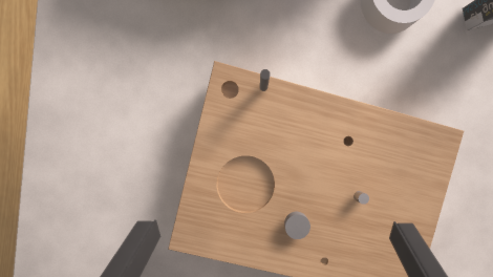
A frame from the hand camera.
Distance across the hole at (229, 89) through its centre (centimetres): 1.2 centimeters
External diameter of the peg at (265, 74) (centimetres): 0.5 centimeters
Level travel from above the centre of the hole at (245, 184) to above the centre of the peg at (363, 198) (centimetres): 7.9 centimeters
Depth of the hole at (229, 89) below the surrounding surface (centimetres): 0.5 centimeters
